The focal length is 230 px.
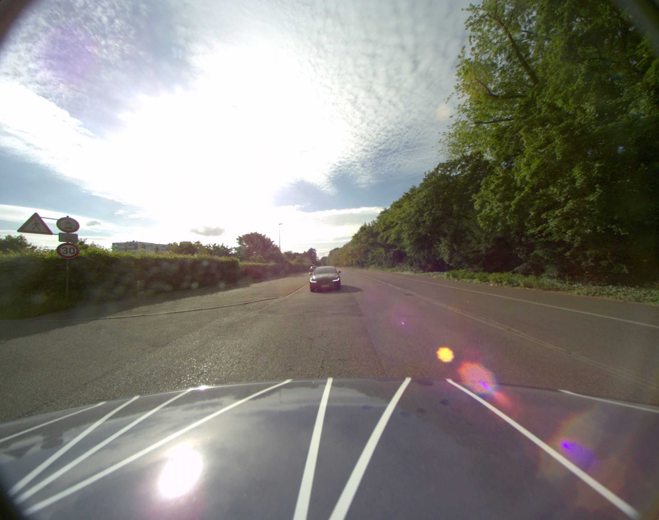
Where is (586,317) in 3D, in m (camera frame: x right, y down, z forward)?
(7.18, 1.54, 6.50)

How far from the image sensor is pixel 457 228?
719 inches

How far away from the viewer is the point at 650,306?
6820 mm

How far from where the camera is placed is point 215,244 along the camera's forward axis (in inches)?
1628

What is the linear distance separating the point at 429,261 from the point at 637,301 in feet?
52.9

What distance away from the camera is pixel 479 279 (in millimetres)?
13397

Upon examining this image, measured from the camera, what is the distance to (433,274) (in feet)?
75.5

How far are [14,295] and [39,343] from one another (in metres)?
5.27

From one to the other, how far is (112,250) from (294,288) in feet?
34.1

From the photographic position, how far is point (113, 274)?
10.2 meters

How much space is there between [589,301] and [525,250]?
8534 millimetres

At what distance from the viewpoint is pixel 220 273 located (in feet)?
62.6

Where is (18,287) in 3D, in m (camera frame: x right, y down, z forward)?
(-11.22, 0.90, 8.31)

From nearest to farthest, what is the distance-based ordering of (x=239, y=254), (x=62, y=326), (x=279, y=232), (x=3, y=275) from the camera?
1. (x=62, y=326)
2. (x=3, y=275)
3. (x=279, y=232)
4. (x=239, y=254)

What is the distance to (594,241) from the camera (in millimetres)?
8191

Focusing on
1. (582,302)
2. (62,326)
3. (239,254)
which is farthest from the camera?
(239,254)

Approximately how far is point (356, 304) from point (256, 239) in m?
46.5

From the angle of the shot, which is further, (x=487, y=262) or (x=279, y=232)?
(x=279, y=232)

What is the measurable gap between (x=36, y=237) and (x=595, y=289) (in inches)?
830

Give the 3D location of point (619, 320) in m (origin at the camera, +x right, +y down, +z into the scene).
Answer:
(7.43, 1.48, 5.95)

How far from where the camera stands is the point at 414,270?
1128 inches

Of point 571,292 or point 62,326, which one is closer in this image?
point 62,326

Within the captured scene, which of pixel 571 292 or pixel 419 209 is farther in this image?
pixel 419 209
